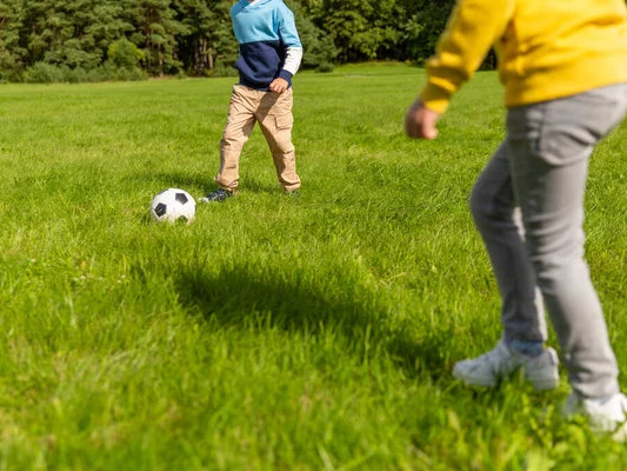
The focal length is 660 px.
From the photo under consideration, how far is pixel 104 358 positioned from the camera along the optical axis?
2314 millimetres

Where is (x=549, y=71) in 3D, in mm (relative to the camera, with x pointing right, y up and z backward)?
(661, 458, -1828)

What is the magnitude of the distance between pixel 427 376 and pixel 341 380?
0.31 m

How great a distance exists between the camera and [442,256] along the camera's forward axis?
12.0 feet

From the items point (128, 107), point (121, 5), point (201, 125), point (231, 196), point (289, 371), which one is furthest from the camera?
point (121, 5)

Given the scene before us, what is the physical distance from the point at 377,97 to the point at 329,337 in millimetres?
17960

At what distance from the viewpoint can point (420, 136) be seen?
2.02 m

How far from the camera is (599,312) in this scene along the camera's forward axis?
77.0 inches

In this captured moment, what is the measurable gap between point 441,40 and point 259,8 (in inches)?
160

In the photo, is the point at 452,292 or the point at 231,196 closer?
the point at 452,292

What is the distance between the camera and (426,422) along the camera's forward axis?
2.02m

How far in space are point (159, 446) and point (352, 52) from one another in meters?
75.7

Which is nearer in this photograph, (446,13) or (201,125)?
(201,125)

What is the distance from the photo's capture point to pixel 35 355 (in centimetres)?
242

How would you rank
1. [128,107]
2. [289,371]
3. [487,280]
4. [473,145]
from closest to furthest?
[289,371]
[487,280]
[473,145]
[128,107]

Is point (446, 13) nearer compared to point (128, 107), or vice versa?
point (128, 107)

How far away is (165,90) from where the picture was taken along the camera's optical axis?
1205 inches

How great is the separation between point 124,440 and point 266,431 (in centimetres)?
41

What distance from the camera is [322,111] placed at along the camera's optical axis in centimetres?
1465

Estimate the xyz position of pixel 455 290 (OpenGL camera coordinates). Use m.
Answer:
(0.68, -0.26, -3.12)

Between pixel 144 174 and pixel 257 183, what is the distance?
3.89 feet

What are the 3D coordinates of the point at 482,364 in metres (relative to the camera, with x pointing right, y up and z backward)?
(0.58, -0.44, -2.22)

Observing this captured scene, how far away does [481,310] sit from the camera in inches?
111
